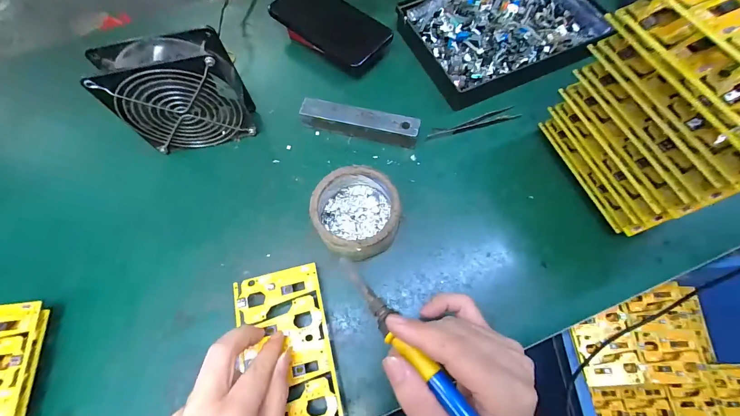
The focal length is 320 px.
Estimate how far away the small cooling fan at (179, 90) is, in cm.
34.8
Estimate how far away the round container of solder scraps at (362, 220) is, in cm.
32.9
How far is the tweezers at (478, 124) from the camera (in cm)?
38.8
